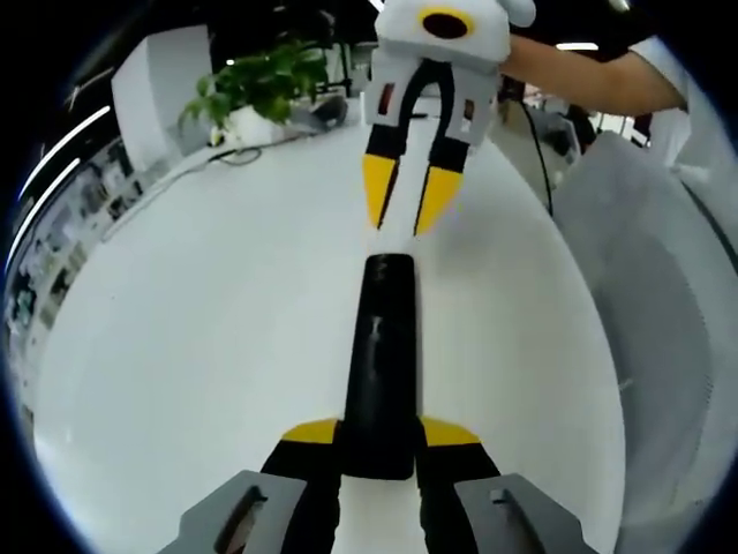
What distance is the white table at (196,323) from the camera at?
16.6 cm
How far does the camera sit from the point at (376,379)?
12.3 cm
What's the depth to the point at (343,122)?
57.4 cm
